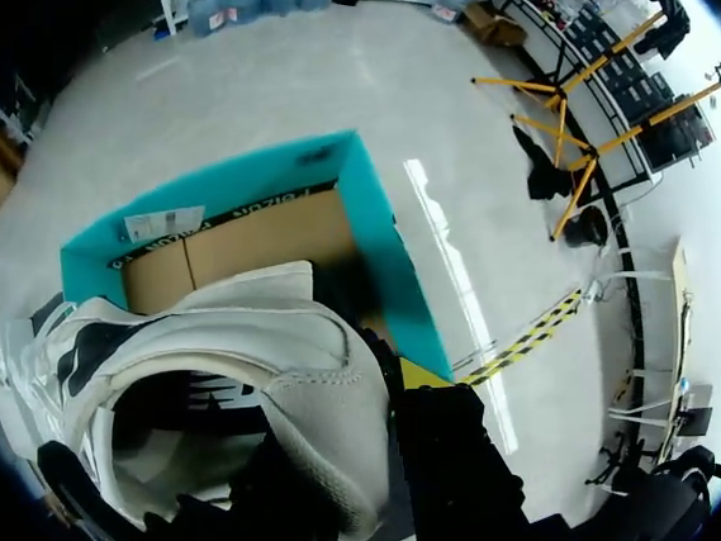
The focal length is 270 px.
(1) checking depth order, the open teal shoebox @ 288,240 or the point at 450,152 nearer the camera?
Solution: The open teal shoebox @ 288,240 is nearer the lens.
